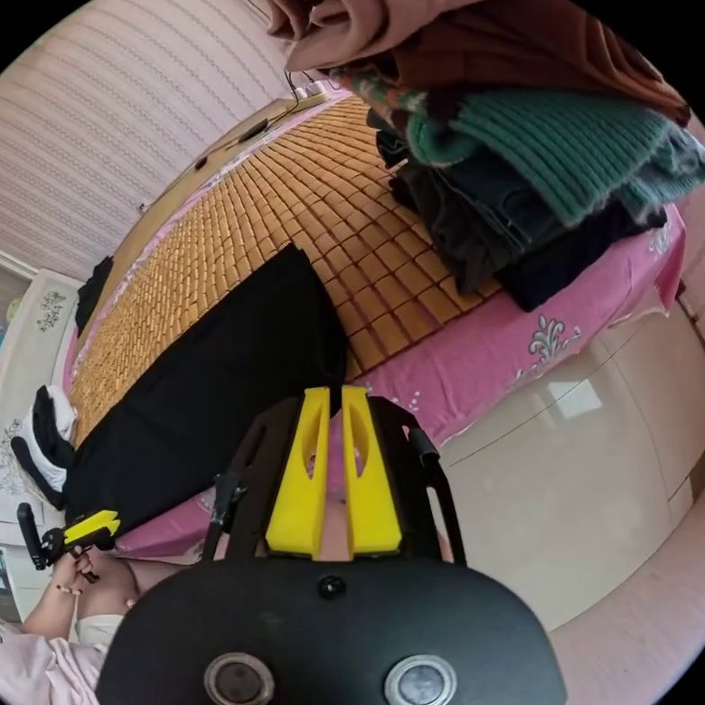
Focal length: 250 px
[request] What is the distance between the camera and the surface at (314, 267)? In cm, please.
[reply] 36.1 cm
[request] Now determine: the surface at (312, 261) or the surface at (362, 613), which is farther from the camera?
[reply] the surface at (312, 261)
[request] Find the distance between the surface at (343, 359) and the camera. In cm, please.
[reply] 28.1 cm
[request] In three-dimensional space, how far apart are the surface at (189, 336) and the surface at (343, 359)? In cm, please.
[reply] 31.1 cm
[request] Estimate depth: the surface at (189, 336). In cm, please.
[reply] 40.5 cm
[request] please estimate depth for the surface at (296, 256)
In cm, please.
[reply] 37.1 cm
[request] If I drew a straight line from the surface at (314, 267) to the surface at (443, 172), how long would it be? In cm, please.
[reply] 21.2 cm
